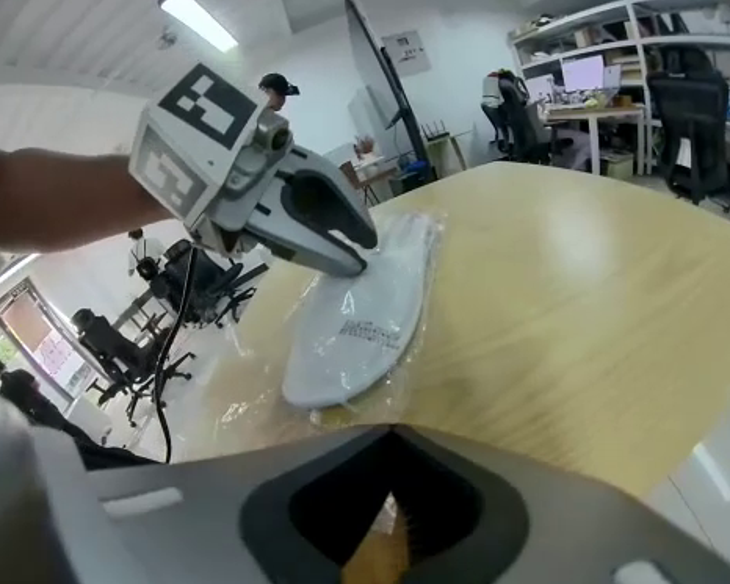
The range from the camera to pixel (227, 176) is 13.9 cm.
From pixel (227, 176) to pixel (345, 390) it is 15.6 cm.
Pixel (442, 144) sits 263.0 cm from the camera.
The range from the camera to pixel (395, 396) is 13.2 cm.
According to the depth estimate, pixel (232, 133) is 12.8 cm from the camera.
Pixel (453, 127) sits 265.8 cm from the camera.
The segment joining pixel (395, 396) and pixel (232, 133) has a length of 19.3 cm.
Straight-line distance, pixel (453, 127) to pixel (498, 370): 354.0 cm.
